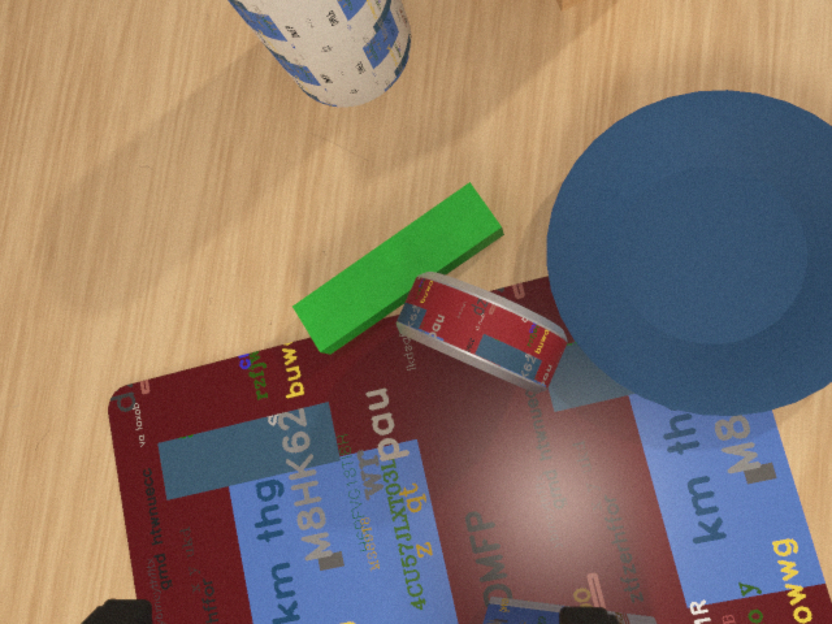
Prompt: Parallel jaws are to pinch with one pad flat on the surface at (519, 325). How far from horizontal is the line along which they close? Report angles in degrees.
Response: 62°

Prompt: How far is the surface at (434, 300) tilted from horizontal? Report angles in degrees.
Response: 31°

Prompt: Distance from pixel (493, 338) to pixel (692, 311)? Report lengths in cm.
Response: 13 cm

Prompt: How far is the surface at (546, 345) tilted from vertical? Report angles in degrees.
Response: 35°

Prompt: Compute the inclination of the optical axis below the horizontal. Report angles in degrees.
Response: 77°

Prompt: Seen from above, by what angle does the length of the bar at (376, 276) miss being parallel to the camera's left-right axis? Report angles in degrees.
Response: 33°

